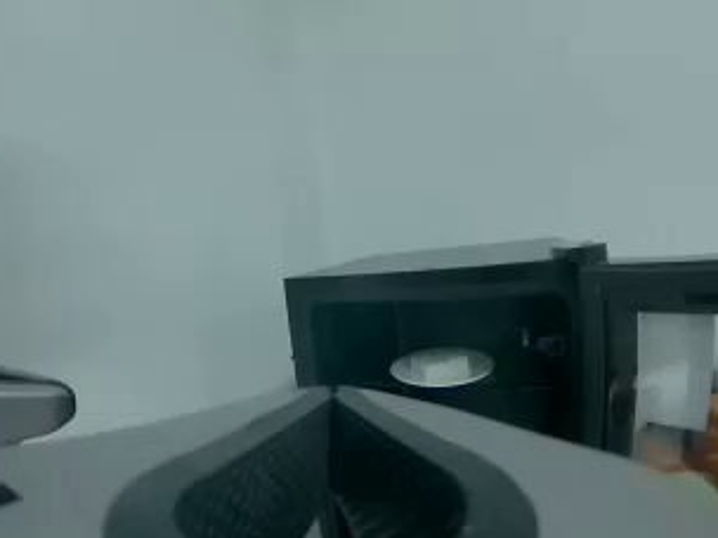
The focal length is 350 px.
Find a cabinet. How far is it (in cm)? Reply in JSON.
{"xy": [405, 293], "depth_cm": 41.2}
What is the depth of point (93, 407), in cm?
52.0
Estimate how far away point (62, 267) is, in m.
0.52
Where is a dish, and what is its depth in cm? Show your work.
Location: (442, 371)
Edges: (390, 368), (492, 368)
Apparent size = 492 − 390 = 102 px
Actual size ≈ 15.2 cm
Depth = focal length × actual size ÷ apparent size = 350 × 15.2 ÷ 102 = 52.2 cm
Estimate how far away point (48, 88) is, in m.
0.52
